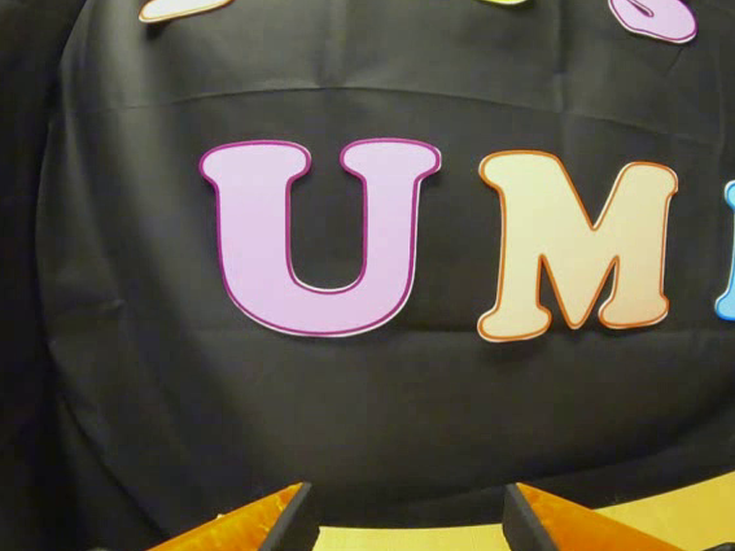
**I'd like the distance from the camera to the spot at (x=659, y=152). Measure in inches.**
The distance between the camera and the spot at (x=659, y=152) comes out to 18.5 in.

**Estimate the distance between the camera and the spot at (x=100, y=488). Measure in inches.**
From the viewpoint of this photo, the spot at (x=100, y=488) is 22.6 in away.

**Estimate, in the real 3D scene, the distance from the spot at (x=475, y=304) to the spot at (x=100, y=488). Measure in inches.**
The segment joining the spot at (x=475, y=304) and the spot at (x=100, y=488) has a length of 31.6 in.

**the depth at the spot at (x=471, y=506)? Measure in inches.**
The distance between the camera and the spot at (x=471, y=506) comes out to 25.1 in.

